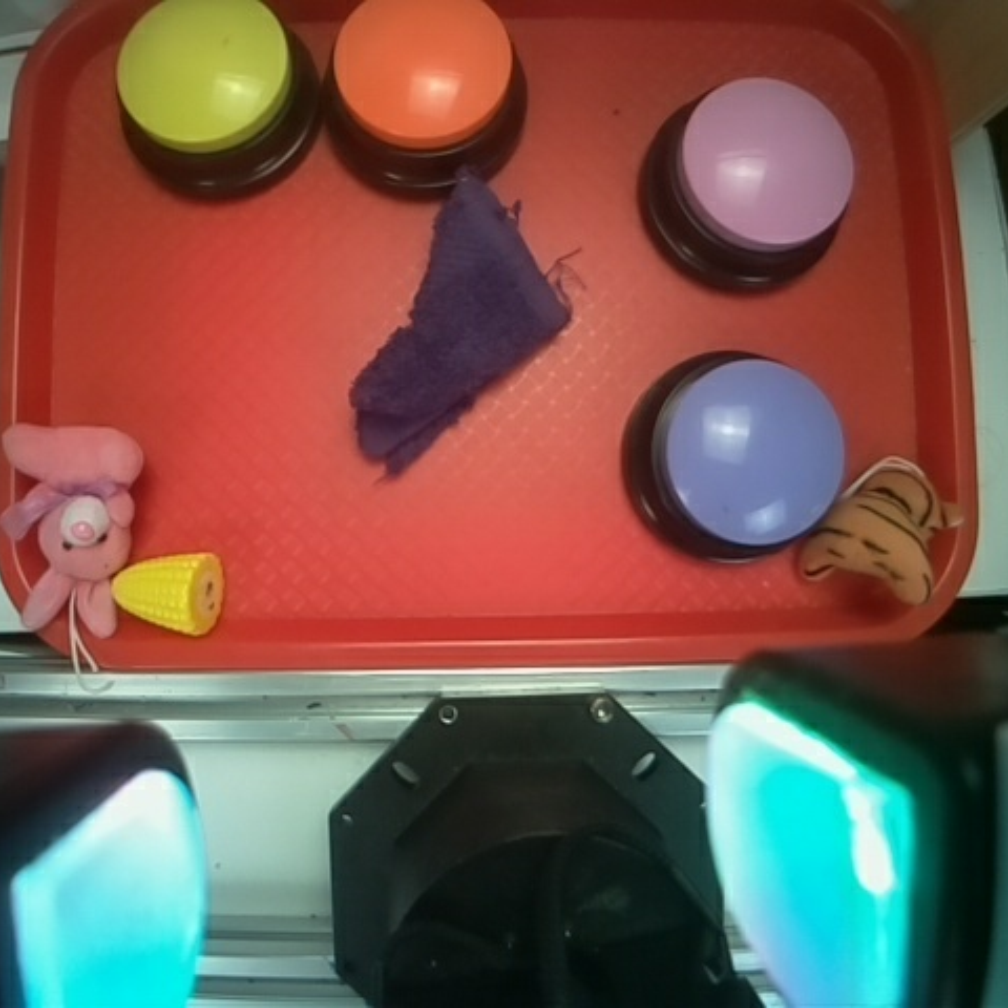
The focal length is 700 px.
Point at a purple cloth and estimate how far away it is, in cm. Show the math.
Position in the image: (452, 324)
Opposite edges: (404, 469), (520, 234)
Span in pixels = √((520 - 404)² + (469 - 234)²) = 262 px
True span ≈ 10.8 cm
Depth = focal length × true span / span in pixels = 700 × 10.8 / 262 = 28.9 cm
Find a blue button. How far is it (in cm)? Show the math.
Position in the image: (746, 450)
Opposite edges: (652, 452), (845, 452)
Span in pixels = 845 - 652 = 193 px
True span ≈ 7.6 cm
Depth = focal length × true span / span in pixels = 700 × 7.6 / 193 = 27.6 cm
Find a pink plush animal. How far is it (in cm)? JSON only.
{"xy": [72, 515], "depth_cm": 26.6}
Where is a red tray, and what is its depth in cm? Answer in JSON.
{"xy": [246, 316], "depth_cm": 29.0}
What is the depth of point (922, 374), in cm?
29.3
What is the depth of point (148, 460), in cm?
28.6
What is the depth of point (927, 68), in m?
0.283
